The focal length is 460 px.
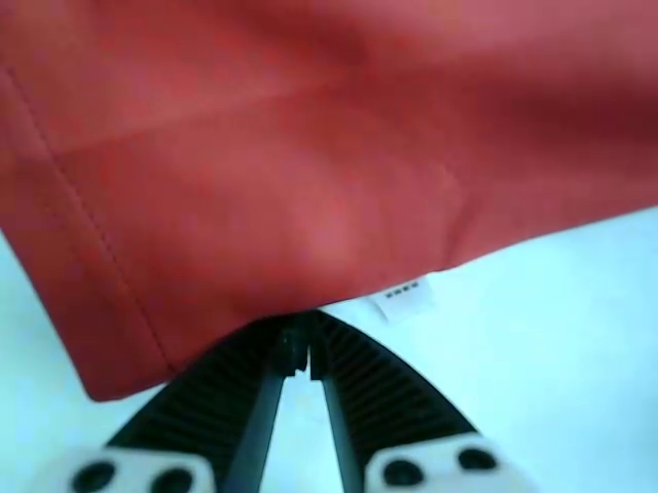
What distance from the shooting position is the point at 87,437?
5.12 inches

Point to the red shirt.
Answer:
(308, 154)

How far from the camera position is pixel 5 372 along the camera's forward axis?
12.2cm

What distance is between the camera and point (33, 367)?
0.121m

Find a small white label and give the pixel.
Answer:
(402, 296)

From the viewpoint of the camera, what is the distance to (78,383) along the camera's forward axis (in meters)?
0.125

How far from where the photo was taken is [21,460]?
133 millimetres

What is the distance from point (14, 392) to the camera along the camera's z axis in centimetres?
12.4

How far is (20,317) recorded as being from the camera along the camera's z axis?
0.116 meters

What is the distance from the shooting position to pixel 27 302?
0.379 feet
